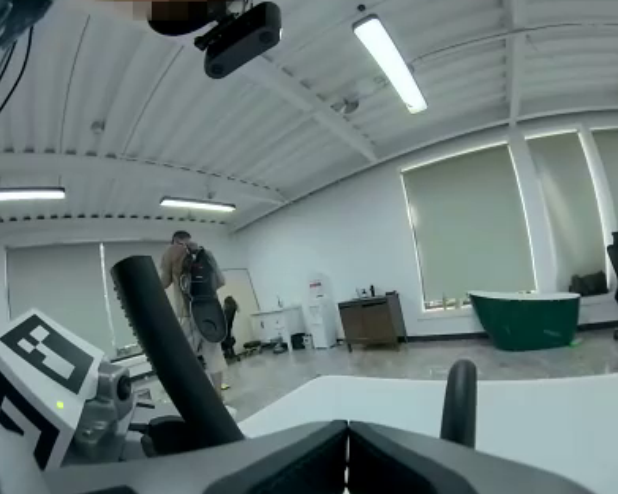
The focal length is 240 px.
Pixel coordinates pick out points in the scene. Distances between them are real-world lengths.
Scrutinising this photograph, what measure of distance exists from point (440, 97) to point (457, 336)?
10.031ft

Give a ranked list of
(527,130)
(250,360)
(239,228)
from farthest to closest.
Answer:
(239,228) → (250,360) → (527,130)

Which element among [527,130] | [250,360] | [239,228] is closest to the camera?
[527,130]

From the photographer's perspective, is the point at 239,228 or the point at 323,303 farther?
the point at 239,228

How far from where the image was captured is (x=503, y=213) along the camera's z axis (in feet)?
8.355

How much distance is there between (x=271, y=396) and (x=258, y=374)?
2.796ft

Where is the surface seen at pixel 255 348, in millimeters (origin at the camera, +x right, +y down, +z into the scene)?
(-1088, 1906, 4302)

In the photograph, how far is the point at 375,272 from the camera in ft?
11.650

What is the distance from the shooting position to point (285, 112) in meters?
2.551

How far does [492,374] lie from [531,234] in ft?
6.381

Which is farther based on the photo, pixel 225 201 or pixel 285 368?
pixel 225 201

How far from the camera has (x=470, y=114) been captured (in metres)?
2.559

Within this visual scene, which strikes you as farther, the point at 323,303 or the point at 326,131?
the point at 323,303

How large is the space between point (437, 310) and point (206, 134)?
3693 mm

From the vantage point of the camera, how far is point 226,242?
17.552ft

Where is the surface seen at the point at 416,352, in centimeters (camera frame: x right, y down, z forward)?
(133.4, 129.8, 255.0)

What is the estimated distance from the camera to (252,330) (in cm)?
478.8

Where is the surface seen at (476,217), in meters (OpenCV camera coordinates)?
(2.229, -0.502, 2.780)

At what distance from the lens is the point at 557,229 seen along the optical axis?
203.8cm

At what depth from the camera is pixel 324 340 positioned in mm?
3672

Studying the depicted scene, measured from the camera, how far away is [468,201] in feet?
9.383

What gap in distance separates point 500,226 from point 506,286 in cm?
81.4

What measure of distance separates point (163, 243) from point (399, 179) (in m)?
4.496
